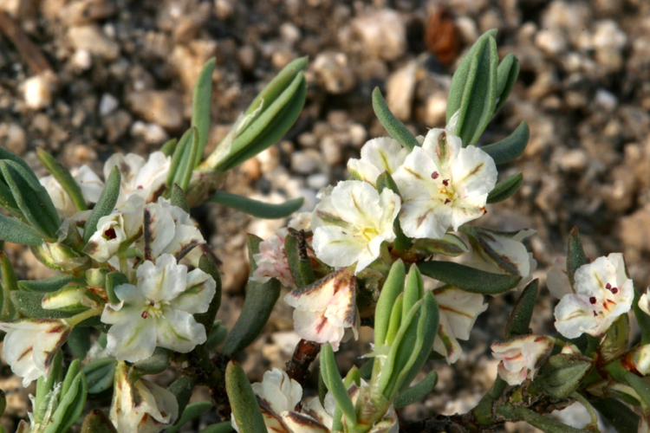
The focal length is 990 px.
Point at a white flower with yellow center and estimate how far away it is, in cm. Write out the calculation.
Position in the image: (159, 310)
Opposite edges: (107, 350), (206, 274)
Span in the image = sqrt((206 - 107)^2 + (350 - 274)^2) = 125 px
Real span ≈ 1.0 cm
Depth = focal length * real span / span in the image = 990 * 1.0 / 125 = 7.9 cm
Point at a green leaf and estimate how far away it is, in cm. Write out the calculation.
Position in the image: (252, 307)
Opposite edges: (232, 357), (261, 239)
Span in the image = sqrt((261 - 232)^2 + (357 - 239)^2) = 122 px
Real span ≈ 1.1 cm
Depth = focal length * real span / span in the image = 990 * 1.1 / 122 = 8.9 cm
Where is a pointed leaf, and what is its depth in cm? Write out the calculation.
Position in the image: (203, 107)
Opposite edges: (192, 168), (210, 59)
Span in the image = sqrt((210 - 192)^2 + (168 - 59)^2) = 110 px
Real span ≈ 1.2 cm
Depth = focal length * real span / span in the image = 990 * 1.2 / 110 = 10.8 cm
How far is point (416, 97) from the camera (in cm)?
15.1
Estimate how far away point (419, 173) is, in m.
0.081
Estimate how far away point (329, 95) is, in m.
0.150
